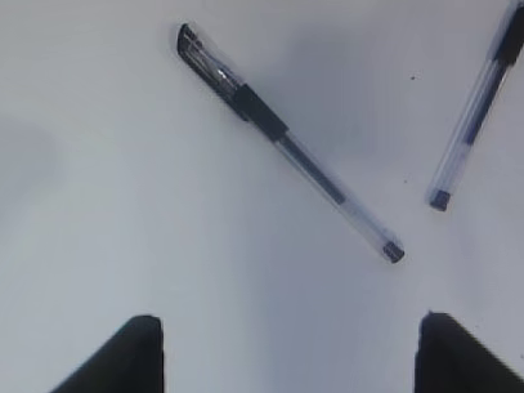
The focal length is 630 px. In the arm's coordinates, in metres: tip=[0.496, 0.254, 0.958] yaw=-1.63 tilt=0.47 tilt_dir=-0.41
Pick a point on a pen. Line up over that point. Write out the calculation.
Pen: at (195, 52)
Going straight down, the gripper lands at: (220, 288)
Error right in the image ≈ -0.015 m
Error up in the image ≈ 0.111 m
Image right, in the arm's axes = (cos(yaw), sin(yaw)) = (cos(-1.63), sin(-1.63)) = (-0.059, -0.998)
Image up, in the arm's axes = (-sin(yaw), cos(yaw)) = (0.998, -0.059)
Move = error right × image right + error up × image up = -0.015 × (-0.059, -0.998) + 0.111 × (0.998, -0.059) = (0.112, 0.008) m
Goal = tip + move = (0.496, 0.254) + (0.112, 0.008) = (0.608, 0.262) m
Distance to move = √(0.112² + 0.008²) = 0.112 m
Lined up before moving (within 0.02 m)? 0.112 ≥ 0.02, so no
